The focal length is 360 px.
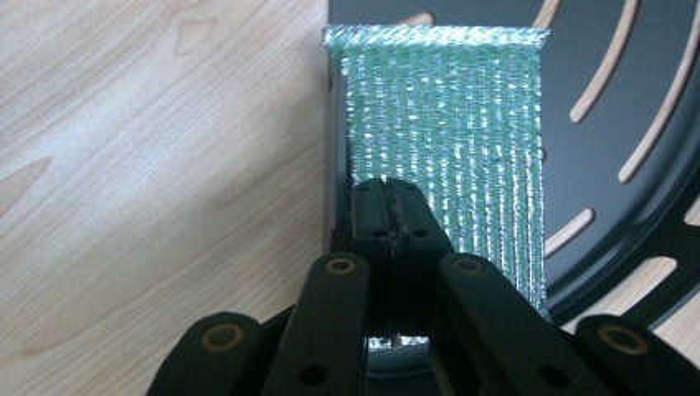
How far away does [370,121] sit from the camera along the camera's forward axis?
130 millimetres

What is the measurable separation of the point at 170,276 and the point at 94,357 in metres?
0.04

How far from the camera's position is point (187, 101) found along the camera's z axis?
143 millimetres

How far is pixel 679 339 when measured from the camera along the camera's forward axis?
0.19 meters

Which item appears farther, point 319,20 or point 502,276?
point 319,20

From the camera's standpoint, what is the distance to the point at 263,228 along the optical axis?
150 mm

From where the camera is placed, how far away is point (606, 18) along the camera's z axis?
17.1cm

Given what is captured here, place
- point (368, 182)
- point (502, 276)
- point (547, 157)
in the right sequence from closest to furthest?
1. point (502, 276)
2. point (368, 182)
3. point (547, 157)

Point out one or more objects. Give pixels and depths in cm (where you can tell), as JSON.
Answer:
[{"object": "black fan-shaped slotted tray", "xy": [610, 99], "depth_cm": 17.3}, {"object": "green glittery mesh sheet", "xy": [446, 124]}]

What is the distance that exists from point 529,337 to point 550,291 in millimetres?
139

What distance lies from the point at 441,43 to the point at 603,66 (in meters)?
0.10

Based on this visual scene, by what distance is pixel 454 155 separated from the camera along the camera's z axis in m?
0.14

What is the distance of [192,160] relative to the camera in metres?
0.14

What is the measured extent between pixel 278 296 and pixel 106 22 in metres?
0.13

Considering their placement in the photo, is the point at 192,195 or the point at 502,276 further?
the point at 192,195

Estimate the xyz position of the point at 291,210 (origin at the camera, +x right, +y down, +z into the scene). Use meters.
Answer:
(-0.025, 0.005, 0.152)

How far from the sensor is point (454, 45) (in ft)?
0.44

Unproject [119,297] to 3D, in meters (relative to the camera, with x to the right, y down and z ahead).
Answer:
(-0.092, 0.040, 0.142)
